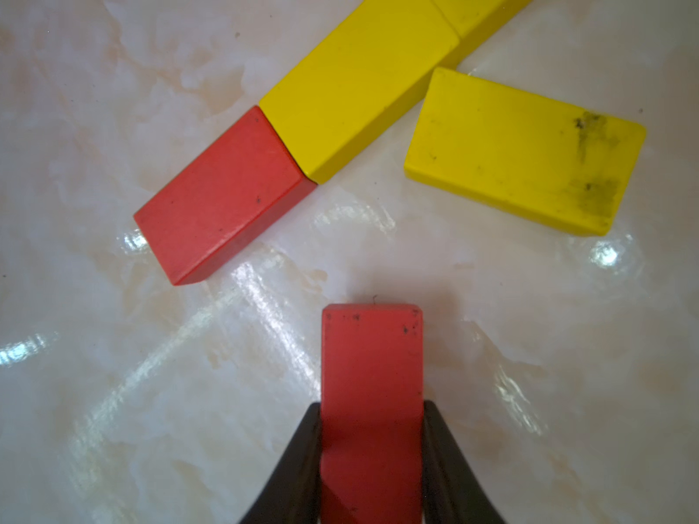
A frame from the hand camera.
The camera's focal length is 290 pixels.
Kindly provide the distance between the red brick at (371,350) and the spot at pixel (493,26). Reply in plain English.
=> roughly 0.107 meters
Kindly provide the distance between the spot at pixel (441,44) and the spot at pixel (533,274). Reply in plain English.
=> roughly 0.077 meters
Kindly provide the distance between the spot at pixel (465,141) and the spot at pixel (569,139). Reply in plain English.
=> roughly 0.029 meters
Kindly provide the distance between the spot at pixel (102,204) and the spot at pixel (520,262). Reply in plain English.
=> roughly 0.169 meters
